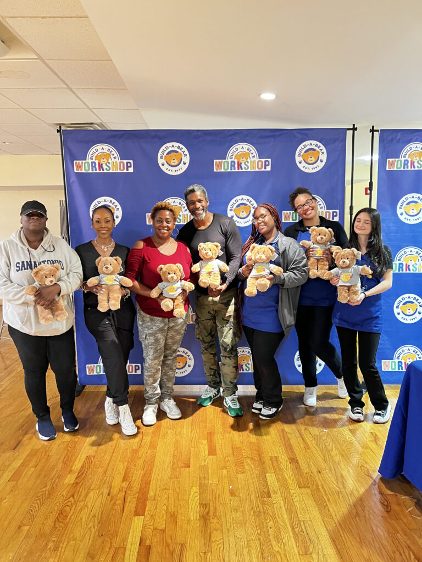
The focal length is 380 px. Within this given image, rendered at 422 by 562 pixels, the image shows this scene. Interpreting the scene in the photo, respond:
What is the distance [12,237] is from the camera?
2504 mm

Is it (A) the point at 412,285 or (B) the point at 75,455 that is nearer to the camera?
(B) the point at 75,455

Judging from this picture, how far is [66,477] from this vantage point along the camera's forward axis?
7.54 ft

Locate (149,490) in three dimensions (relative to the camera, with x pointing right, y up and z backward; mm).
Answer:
(-353, -1207, -2172)

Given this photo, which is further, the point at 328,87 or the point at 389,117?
the point at 389,117

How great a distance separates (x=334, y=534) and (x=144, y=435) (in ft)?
4.68

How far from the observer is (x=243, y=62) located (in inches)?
134

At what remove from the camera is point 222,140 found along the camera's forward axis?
10.2 ft

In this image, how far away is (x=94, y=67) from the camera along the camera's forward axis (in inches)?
144

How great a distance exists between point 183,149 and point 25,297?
1693 mm

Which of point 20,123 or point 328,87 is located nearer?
point 328,87

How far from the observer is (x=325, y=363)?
304 centimetres

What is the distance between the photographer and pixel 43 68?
144 inches

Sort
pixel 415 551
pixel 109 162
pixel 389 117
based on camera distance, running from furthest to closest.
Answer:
pixel 389 117 > pixel 109 162 > pixel 415 551

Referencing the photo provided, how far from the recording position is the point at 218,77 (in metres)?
3.72

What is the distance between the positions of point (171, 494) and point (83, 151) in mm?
2602

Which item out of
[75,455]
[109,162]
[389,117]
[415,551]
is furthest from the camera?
[389,117]

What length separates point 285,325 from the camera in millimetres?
2664

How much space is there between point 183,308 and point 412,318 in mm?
2056

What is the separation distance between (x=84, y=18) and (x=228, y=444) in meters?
3.26

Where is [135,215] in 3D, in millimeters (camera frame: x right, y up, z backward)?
(-632, 553, -3176)

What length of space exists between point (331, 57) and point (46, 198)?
711cm

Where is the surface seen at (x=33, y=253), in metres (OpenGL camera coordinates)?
(-1.18, 0.18, -2.50)
